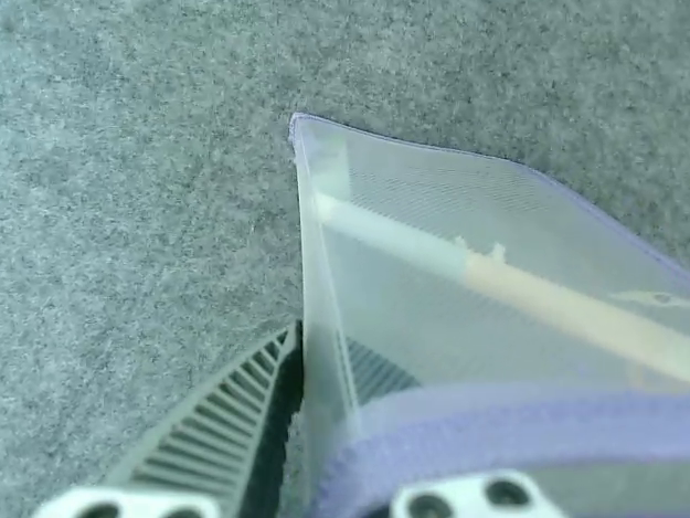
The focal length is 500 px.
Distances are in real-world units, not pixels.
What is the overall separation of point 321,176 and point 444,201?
0.061 m

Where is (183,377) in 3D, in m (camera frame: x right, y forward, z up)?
(-0.081, 0.251, -0.059)

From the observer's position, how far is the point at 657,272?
0.273m

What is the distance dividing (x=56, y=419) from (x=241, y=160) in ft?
0.505

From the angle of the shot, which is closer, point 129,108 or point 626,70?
point 129,108

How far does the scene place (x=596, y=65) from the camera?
0.925ft

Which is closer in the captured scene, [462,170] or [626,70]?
[462,170]

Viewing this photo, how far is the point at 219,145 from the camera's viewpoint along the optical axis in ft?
0.814

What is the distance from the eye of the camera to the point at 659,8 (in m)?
0.287

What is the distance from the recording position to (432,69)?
0.869ft

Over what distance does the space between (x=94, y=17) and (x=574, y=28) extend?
9.83 inches

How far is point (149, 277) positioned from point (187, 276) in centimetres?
1.8

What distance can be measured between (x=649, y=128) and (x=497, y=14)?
112 mm

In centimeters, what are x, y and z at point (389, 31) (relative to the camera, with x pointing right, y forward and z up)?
(2.3, 25.9, 11.8)

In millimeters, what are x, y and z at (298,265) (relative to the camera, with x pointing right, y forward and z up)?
(-24, 259, -3)

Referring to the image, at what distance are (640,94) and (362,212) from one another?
0.186 meters

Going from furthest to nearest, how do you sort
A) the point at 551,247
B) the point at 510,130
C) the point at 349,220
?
1. the point at 510,130
2. the point at 551,247
3. the point at 349,220

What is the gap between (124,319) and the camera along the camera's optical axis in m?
0.246

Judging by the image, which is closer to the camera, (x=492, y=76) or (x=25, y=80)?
(x=25, y=80)

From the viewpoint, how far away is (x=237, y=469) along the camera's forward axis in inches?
3.28

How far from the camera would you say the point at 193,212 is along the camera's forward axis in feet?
0.814

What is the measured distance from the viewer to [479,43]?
0.882ft

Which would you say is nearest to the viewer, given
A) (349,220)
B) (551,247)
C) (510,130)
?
(349,220)
